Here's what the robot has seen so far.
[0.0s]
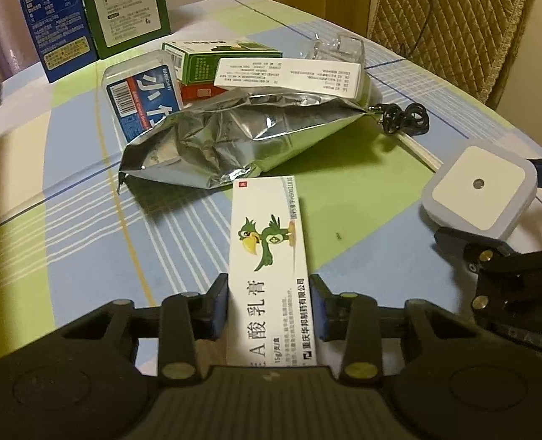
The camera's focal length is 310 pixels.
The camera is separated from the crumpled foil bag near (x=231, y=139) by 8 inches.
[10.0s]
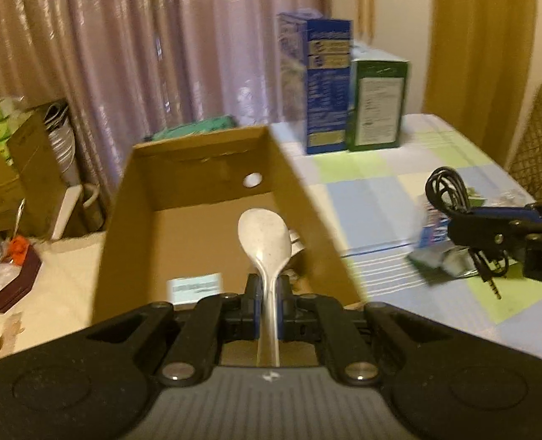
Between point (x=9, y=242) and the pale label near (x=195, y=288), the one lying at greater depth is point (x=9, y=242).
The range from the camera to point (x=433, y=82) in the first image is 12 inches.
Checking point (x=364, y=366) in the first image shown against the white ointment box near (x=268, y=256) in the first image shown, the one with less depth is point (x=364, y=366) in the first image shown.
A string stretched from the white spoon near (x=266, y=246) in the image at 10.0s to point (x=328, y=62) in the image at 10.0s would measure 18 inches.
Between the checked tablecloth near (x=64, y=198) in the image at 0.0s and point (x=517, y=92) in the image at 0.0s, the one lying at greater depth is point (x=517, y=92) in the image at 0.0s.
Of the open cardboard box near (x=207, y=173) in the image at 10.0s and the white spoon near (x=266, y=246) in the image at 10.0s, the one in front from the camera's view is the white spoon.
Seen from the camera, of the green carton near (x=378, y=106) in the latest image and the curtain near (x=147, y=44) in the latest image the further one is the curtain.
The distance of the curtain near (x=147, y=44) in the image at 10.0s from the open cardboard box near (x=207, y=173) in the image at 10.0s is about 44 inches.
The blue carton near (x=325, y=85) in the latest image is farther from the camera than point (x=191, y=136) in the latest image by 4 inches.
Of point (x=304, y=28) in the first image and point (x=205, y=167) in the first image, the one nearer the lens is point (x=205, y=167) in the first image.
